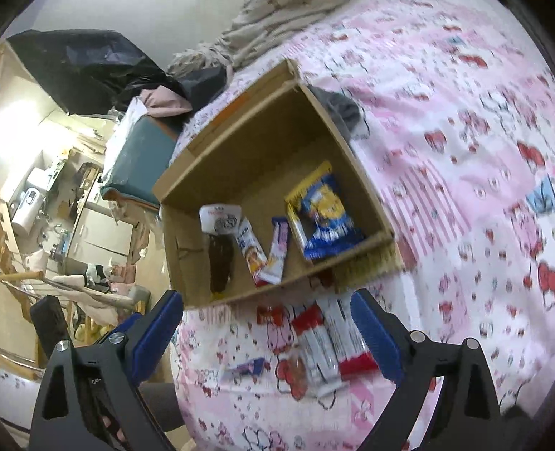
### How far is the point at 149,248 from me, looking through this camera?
192.5 cm.

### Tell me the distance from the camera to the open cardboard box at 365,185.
16.0 cm.

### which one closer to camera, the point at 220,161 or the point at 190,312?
The point at 220,161.

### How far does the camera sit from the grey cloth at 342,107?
29.0 cm.

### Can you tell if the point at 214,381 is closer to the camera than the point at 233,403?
No.

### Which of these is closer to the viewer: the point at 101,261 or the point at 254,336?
The point at 254,336.

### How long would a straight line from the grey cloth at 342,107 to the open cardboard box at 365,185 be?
20.0 cm.

